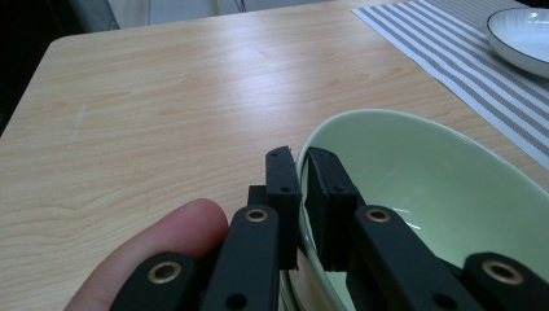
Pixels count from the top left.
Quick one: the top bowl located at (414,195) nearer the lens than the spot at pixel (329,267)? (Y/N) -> N
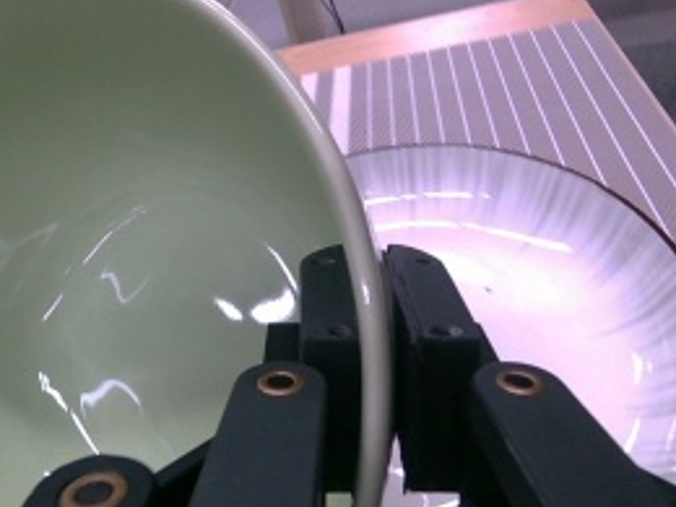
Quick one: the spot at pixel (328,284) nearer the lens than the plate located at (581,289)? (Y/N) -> Y
